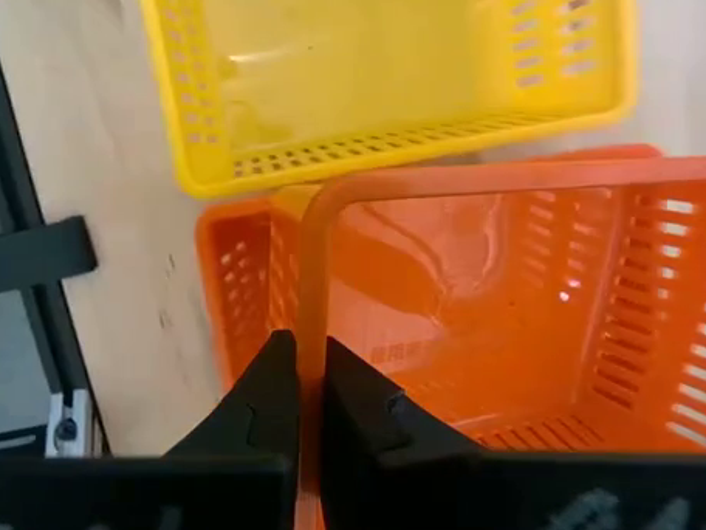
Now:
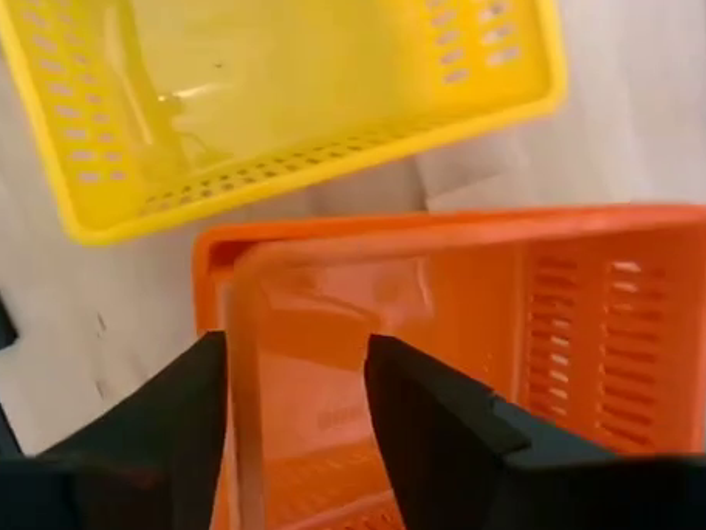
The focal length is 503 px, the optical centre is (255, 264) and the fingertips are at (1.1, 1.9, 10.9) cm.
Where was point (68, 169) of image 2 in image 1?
[184, 129]
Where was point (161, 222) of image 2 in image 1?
[245, 186]
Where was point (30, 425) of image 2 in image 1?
[97, 344]
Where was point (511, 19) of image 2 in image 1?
[591, 34]
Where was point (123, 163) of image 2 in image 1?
[216, 129]
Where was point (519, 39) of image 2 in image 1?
[595, 54]
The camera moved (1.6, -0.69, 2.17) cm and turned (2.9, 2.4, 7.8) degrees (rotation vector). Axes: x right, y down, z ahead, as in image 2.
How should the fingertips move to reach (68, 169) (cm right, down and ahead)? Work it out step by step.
Same point in image 1: (184, 129)
Lens distortion: small
Without the rotation = (184, 129) rotated by (-2.9, -2.4, -7.8) degrees = (147, 167)
Disparity in x = 147 - 68 = 79 px
Pixels from centre = 147 - 255 = -108 px
Depth = (focal length · move right - pixels from centre · move ahead) / disparity = (503 · 1.6 - (-108) · 2.17) / 79 = (804.8 - (-234.36)) / 79 = 1039.16 / 79 = 13.2 cm
Right of the camera = (x - centre x) · depth / focal length = (68 - 255) · 13.2 / 503 = -4.9 cm
Down from the camera = (y - centre y) · depth / focal length = (169 - 264) · 13.2 / 503 = -2.5 cm
Offset = (right, down, depth) - fingertips = (-4.9, -2.5, 13.2) - (1.1, 1.9, 10.9) = (-6.0, -4.4, 2.3) cm
Between the fingers? no
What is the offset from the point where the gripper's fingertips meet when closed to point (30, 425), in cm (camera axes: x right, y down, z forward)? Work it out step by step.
Same point in image 1: (97, 344)
Lens distortion: small
Without the rotation = (97, 344) rotated by (-2.9, -2.4, -7.8) degrees = (86, 394)
Disparity in x = 86 - 30 = 56 px
Pixels from centre = 86 - 255 = -169 px
Depth = (focal length · move right - pixels from centre · move ahead) / disparity = (503 · 1.6 - (-169) · 2.17) / 56 = (804.8 - (-366.73)) / 56 = 1171.53 / 56 = 20.9 cm
Right of the camera ≈ -9.5 cm
Down from the camera ≈ 6.7 cm
Offset = (right, down, depth) - fingertips = (-9.5, 6.7, 20.9) - (1.1, 1.9, 10.9) = (-10.6, 4.8, 10.0) cm
Between the fingers? no
